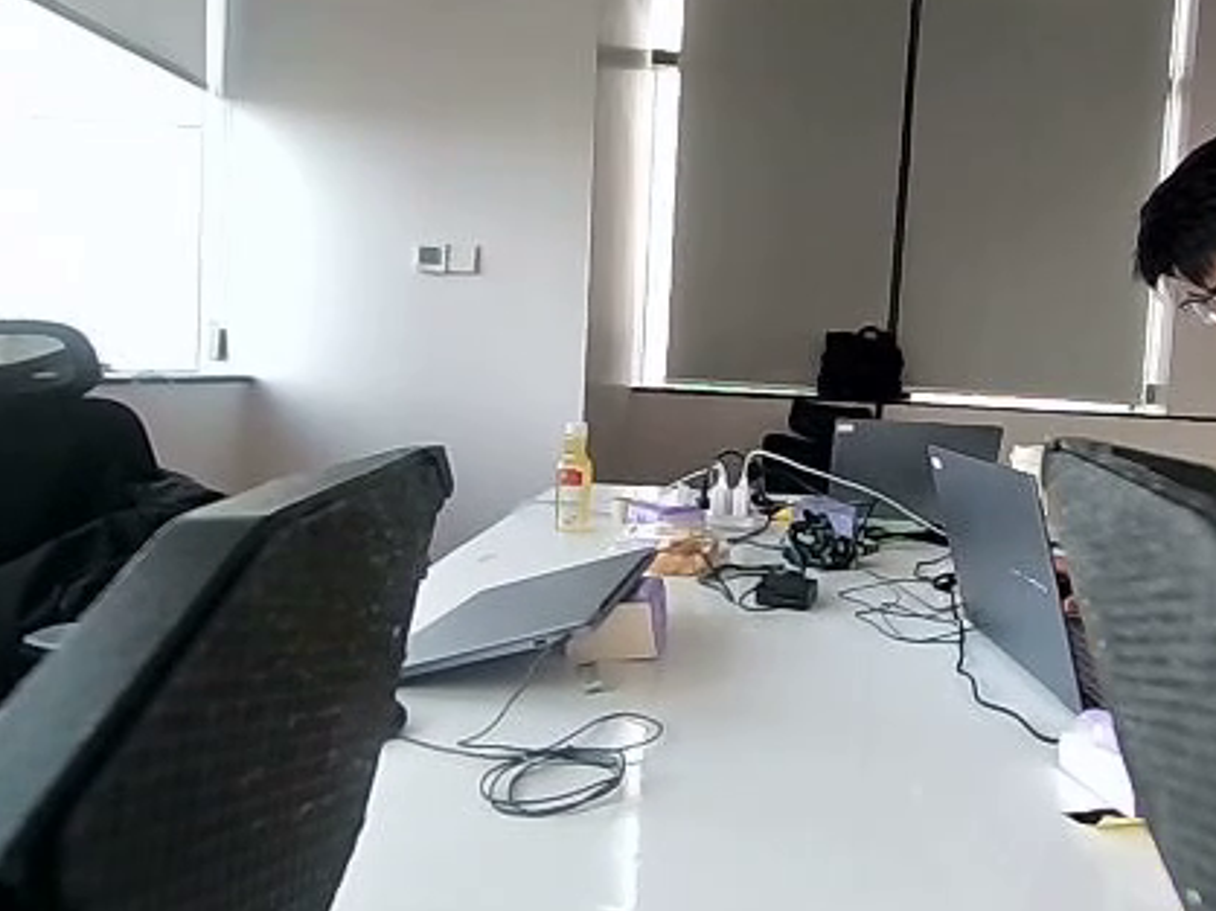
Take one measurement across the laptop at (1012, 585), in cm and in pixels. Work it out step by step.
Actual size ≈ 25.0 cm
Opposite edges: (972, 457), (1045, 687)
Size in the image = √((1045 − 972)² + (687 − 457)²) = 241 px
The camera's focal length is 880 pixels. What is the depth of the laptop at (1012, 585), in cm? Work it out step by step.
Depth = focal length × actual size / size in the image = 880 × 25.0 / 241 = 91.3 cm
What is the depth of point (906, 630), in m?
1.082
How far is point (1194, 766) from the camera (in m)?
0.069
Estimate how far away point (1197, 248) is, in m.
1.005
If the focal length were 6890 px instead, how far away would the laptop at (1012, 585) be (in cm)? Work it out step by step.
Depth = focal length × actual size / size in the image = 6890 × 25.0 / 241 = 714.7 cm
